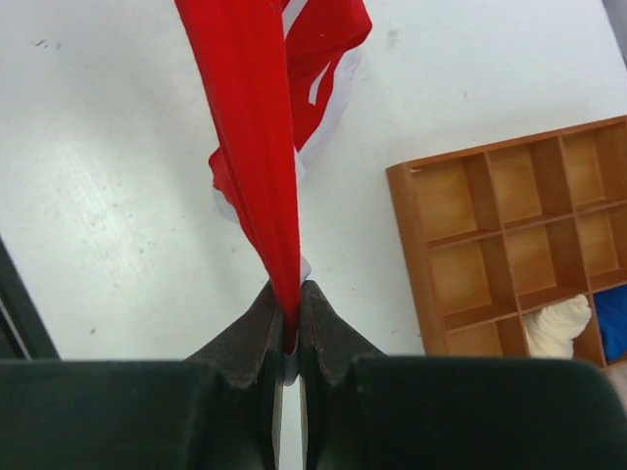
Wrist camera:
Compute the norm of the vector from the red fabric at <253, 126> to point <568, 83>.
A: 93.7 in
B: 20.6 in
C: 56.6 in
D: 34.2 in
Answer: B: 20.6 in
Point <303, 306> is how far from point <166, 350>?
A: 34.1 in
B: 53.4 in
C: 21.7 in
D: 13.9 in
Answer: D: 13.9 in
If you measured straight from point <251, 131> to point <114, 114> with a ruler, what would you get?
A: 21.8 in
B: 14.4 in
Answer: B: 14.4 in
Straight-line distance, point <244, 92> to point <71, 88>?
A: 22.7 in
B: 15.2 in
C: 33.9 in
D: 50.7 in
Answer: B: 15.2 in
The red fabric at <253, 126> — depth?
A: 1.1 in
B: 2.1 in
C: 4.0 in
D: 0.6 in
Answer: C: 4.0 in
